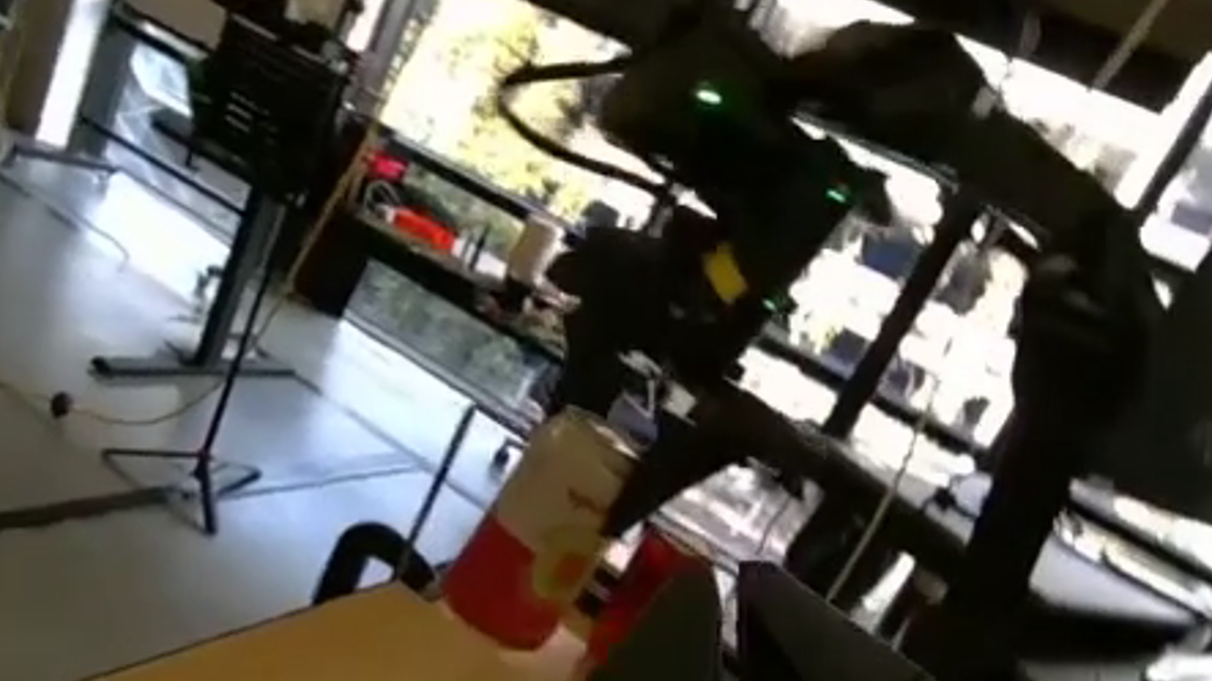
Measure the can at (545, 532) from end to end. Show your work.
Actual size ≈ 12.1 cm
Edge pixels: (484, 630), (608, 434)
Apparent size = sqrt((608 - 484)^2 + (630 - 434)^2) = 232 px
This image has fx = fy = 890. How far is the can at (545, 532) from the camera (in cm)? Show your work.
Distance from the camera = focal length * actual size / apparent size = 890 * 12.1 / 232 = 46.4 cm
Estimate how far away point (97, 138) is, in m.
4.05
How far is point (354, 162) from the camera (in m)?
2.38
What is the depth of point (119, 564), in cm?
197.1
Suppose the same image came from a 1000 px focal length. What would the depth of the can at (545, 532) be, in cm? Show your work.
Distance from the camera = focal length * actual size / apparent size = 1000 * 12.1 / 232 = 52.2 cm
